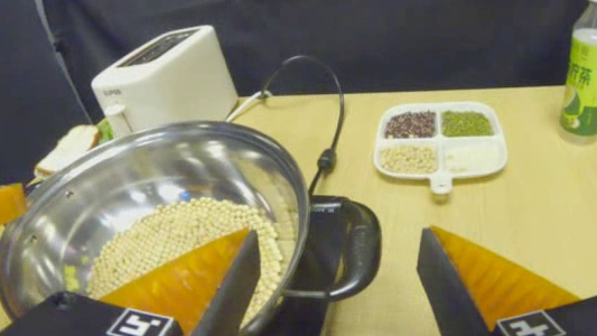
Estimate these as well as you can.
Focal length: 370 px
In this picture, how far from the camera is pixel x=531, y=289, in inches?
3.6 in.

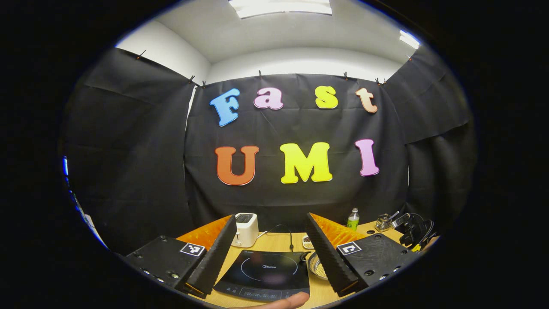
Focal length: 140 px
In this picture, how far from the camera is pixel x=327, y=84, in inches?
37.9 in.

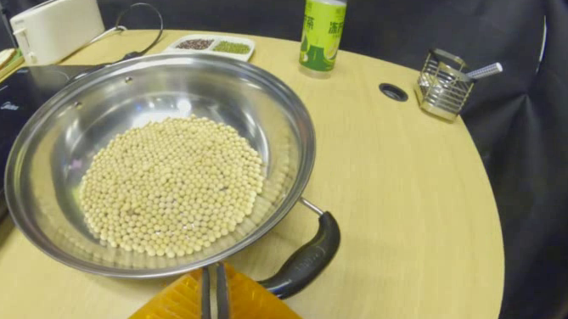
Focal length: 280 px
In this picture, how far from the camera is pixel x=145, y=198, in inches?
8.8 in.

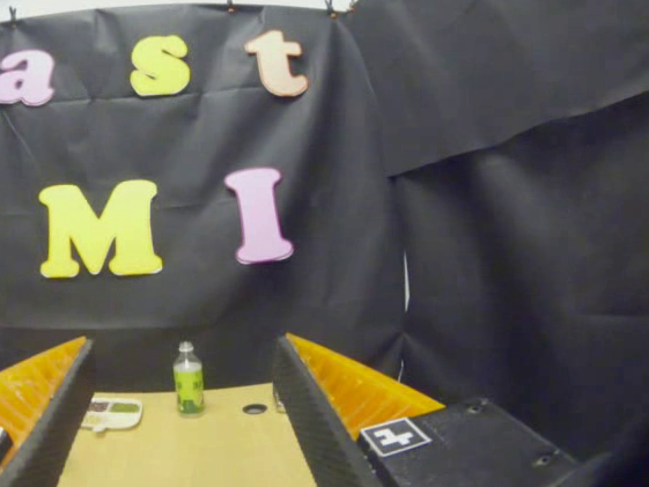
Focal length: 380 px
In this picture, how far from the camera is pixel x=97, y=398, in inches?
28.1 in.

